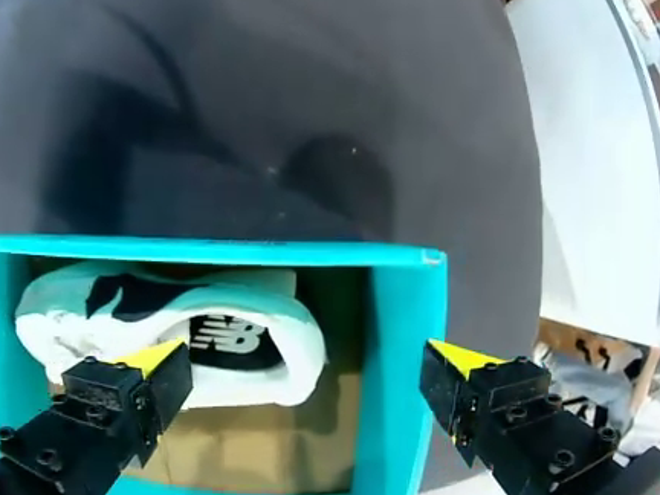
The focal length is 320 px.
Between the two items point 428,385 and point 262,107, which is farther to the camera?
point 262,107

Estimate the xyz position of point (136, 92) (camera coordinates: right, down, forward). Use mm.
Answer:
(-195, -155, 257)

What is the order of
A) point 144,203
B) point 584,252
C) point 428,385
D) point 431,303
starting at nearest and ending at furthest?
point 428,385
point 431,303
point 144,203
point 584,252

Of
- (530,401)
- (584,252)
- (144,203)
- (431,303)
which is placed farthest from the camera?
(584,252)

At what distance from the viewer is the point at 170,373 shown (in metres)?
0.093

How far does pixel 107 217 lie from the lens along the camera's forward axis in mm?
259

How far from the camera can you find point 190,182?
0.894ft

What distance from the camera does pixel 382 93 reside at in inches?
11.80

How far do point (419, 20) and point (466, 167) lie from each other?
0.611 ft

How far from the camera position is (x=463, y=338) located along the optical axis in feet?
1.070

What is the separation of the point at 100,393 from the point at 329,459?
0.313 metres

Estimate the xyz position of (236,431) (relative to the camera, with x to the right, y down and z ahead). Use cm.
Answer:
(-9.2, 19.0, 28.3)

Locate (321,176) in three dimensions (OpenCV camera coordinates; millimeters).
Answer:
(-7, -65, 293)

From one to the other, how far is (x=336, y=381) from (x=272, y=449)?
0.106 metres

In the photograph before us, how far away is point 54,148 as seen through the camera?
24.2 centimetres

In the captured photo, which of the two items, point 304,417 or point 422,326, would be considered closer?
point 422,326

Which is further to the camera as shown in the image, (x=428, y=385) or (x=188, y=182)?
(x=188, y=182)

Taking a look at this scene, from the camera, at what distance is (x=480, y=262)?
0.325 m

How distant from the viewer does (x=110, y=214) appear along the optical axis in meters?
0.260

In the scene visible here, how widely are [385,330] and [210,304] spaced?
13.4cm

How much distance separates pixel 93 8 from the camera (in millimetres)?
236

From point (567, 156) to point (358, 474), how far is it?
3.077 ft

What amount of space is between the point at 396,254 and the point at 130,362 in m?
0.128
